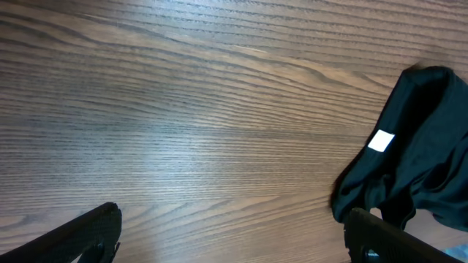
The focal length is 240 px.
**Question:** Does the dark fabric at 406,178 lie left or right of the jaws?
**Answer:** right

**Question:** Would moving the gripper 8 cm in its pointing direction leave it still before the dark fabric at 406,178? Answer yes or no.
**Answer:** yes

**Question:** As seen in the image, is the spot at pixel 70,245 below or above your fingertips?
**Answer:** below

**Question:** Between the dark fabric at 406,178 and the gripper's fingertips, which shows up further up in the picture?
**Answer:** the dark fabric at 406,178

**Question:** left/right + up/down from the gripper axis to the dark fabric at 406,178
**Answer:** 24.2 cm right, 13.2 cm down

